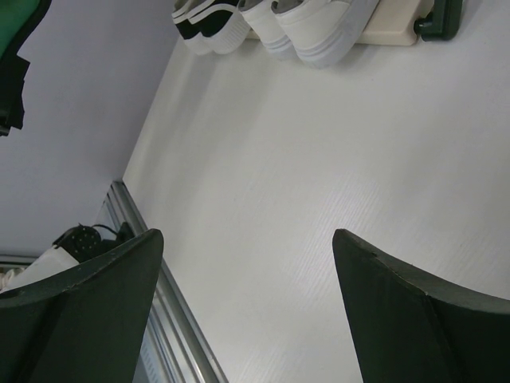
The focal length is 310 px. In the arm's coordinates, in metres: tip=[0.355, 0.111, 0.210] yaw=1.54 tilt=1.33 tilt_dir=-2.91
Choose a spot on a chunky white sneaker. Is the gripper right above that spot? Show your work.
Chunky white sneaker: at (323, 28)
Going straight down, the gripper lands at: (401, 268)
Error right in the image ~ -0.012 m
Error up in the image ~ 0.231 m
Image right, in the arm's axes = (cos(yaw), sin(yaw)) = (cos(1.54), sin(1.54)) = (0.031, 1.000)
Image up, in the arm's axes = (-sin(yaw), cos(yaw)) = (-1.000, 0.031)
Move = error right * image right + error up * image up = -0.012 * (0.031, 1.000) + 0.231 * (-1.000, 0.031) = (-0.231, -0.005) m
Goal = tip + move = (0.355, 0.111) + (-0.231, -0.005) = (0.124, 0.106) m
Length of the move = sqrt((-0.231)**2 + (-0.005)**2) = 0.231 m
Lined up (within 0.02 m)? 0.231 >= 0.02, so no
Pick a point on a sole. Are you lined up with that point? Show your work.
Sole: at (330, 51)
Going straight down, the gripper lands at: (401, 268)
Error right in the image ~ -0.020 m
Error up in the image ~ 0.223 m
Image right, in the arm's axes = (cos(yaw), sin(yaw)) = (cos(1.54), sin(1.54)) = (0.031, 1.000)
Image up, in the arm's axes = (-sin(yaw), cos(yaw)) = (-1.000, 0.031)
Move = error right * image right + error up * image up = -0.020 * (0.031, 1.000) + 0.223 * (-1.000, 0.031) = (-0.224, -0.013) m
Goal = tip + move = (0.355, 0.111) + (-0.224, -0.013) = (0.131, 0.098) m
Length of the move = sqrt((-0.224)**2 + (-0.013)**2) = 0.224 m
Lined up (within 0.02 m)? 0.224 >= 0.02, so no
